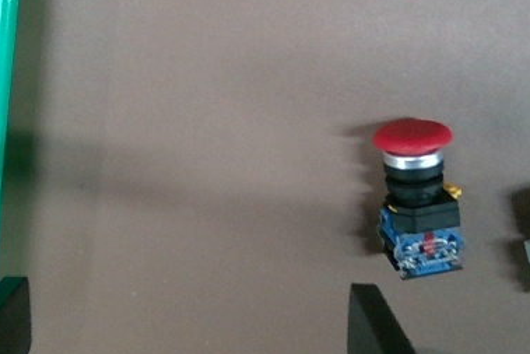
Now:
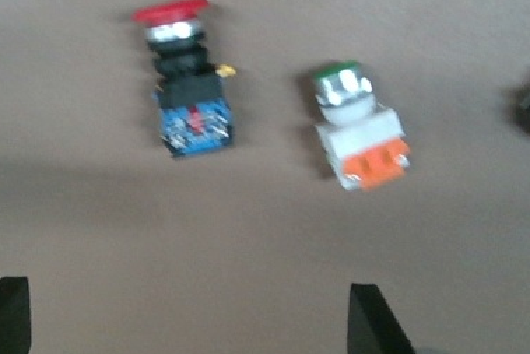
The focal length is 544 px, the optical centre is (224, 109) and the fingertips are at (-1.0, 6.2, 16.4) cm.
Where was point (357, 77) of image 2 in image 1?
out of view
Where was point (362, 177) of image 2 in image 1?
out of view
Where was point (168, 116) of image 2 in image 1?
[405, 241]
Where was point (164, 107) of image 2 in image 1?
[400, 230]
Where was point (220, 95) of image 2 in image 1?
[458, 223]
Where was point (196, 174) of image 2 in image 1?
[419, 291]
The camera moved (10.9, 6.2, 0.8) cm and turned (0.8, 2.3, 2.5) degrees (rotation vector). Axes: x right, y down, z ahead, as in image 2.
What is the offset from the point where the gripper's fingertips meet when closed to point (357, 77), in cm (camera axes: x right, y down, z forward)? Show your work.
Same point in image 1: out of view, so can't triangulate
Depth ≈ 27.2 cm
Right of the camera = (x - centre x) × depth / focal length = (357 - 224) × 27.2 / 544 = 6.6 cm
Down from the camera = (y - centre y) × depth / focal length = (77 - 109) × 27.2 / 544 = -1.6 cm
Offset = (right, down, depth) - fingertips = (6.6, -1.6, 27.2) - (-1.0, 6.2, 16.4) = (7.6, -7.8, 10.8) cm
Between the fingers? no
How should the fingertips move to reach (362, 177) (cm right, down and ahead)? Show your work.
Same point in image 1: out of view, so can't triangulate
Depth ≈ 27.6 cm
Right of the camera = (x - centre x) × depth / focal length = (362 - 224) × 27.6 / 544 = 7.0 cm
Down from the camera = (y - centre y) × depth / focal length = (177 - 109) × 27.6 / 544 = 3.5 cm
Offset = (right, down, depth) - fingertips = (7.0, 3.5, 27.6) - (-1.0, 6.2, 16.4) = (8.0, -2.7, 11.2) cm
Between the fingers? no
